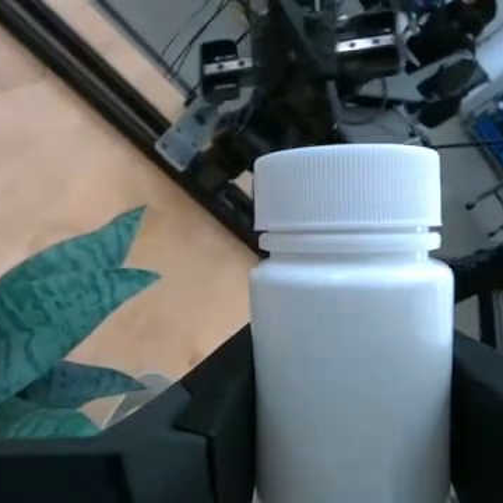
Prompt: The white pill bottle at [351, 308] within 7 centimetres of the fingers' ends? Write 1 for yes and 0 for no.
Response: 1

